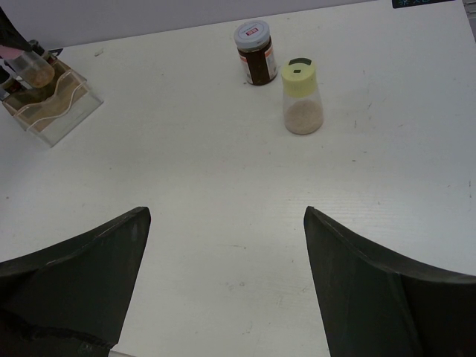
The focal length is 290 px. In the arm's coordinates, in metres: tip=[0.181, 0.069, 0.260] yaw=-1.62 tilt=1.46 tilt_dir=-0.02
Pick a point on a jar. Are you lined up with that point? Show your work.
Jar: at (253, 41)
Spot straight below the gripper: (288, 303)
Offset right in the picture ≈ -0.008 m
Offset up in the picture ≈ 0.386 m
Picture right, in the arm's axes = (cos(yaw), sin(yaw)) = (cos(-1.62), sin(-1.62)) = (-0.049, -0.999)
Picture up, in the arm's axes = (-sin(yaw), cos(yaw)) = (0.999, -0.049)
Move = offset right × picture right + offset up × picture up = -0.008 × (-0.049, -0.999) + 0.386 × (0.999, -0.049) = (0.386, -0.011) m
Goal = tip + move = (0.181, 0.069) + (0.386, -0.011) = (0.567, 0.058) m
Length of the move = √(0.386² + (-0.011)²) = 0.386 m
Lined up (within 0.02 m)? 0.386 ≥ 0.02, so no
